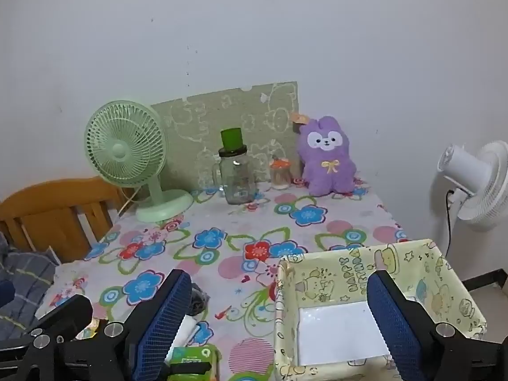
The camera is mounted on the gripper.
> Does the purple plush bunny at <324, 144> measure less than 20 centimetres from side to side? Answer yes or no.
yes
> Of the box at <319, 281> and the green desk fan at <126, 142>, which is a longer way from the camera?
the green desk fan
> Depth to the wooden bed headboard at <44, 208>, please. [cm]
79.2 centimetres
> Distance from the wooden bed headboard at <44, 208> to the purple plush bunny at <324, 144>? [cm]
106.0 centimetres
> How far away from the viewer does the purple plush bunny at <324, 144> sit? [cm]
67.4 centimetres
